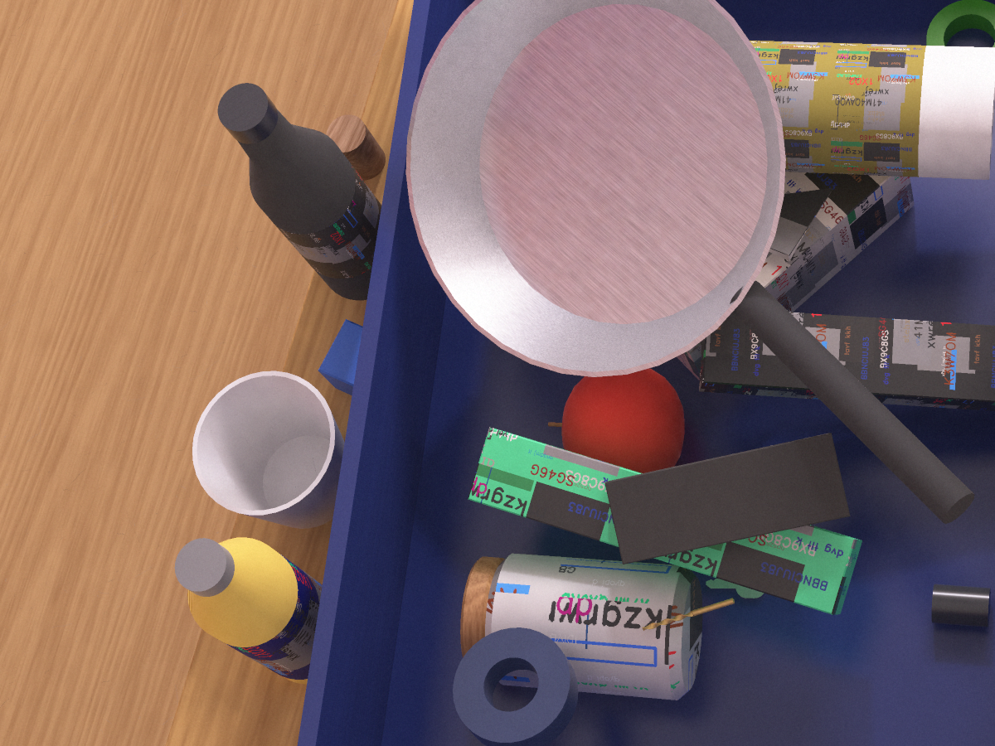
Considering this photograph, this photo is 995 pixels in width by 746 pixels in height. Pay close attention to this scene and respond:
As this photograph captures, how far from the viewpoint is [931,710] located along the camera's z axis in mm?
1246

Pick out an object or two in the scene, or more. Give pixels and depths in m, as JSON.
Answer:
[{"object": "jar", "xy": [593, 619], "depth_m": 1.232}, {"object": "bottle", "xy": [252, 602], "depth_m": 1.210}]

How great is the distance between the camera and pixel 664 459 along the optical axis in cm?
128.0

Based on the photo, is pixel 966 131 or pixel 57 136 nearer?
pixel 966 131

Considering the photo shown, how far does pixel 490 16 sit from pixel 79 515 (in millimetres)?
1323

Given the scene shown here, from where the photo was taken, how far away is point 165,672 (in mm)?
2355

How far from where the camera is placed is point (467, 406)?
1.38m

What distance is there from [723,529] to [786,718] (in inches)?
5.69

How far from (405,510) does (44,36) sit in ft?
4.91

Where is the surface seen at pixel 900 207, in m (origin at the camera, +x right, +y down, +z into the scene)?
(0.248, -0.102, 1.334)

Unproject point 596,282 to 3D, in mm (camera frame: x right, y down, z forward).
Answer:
(58, -54, 1277)

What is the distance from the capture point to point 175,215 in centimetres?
253.7

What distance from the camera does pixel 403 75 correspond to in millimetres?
1331

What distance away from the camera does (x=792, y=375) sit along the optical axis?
124.1cm

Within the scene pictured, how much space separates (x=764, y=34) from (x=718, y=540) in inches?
15.20

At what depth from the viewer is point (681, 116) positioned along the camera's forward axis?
1241 millimetres

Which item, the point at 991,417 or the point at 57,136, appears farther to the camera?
the point at 57,136
